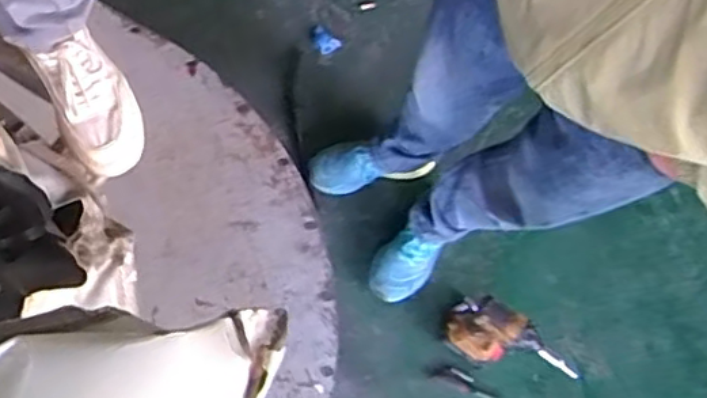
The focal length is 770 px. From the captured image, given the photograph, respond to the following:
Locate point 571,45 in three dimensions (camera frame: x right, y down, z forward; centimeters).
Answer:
(19.4, -14.0, 76.4)

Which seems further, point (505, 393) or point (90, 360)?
point (505, 393)

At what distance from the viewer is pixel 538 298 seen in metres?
1.77

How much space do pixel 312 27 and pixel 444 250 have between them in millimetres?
629

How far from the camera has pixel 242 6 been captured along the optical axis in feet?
6.13

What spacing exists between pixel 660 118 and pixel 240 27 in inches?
50.42

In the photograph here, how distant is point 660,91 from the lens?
72.2 cm

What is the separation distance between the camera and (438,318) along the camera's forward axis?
165.8 centimetres

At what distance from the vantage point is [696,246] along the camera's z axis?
6.348 feet

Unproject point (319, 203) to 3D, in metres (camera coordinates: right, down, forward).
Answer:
(-0.080, 0.009, 1.699)

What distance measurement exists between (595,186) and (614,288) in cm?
85.4

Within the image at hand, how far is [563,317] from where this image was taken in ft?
5.77

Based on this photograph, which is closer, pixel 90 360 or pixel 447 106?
pixel 90 360

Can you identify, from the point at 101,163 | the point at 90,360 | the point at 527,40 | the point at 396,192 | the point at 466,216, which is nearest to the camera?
the point at 90,360

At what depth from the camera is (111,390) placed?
37.3 cm

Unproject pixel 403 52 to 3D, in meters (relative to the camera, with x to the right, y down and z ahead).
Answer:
(0.104, -0.332, 1.810)

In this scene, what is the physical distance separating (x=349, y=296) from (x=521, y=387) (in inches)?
15.21

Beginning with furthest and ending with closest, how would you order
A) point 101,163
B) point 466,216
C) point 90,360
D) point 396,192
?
point 396,192
point 466,216
point 101,163
point 90,360

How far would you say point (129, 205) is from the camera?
1399 mm

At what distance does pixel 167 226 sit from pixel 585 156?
0.77 meters

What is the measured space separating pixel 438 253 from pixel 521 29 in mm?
872

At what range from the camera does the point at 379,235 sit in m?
1.71

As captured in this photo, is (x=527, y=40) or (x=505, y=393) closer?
(x=527, y=40)
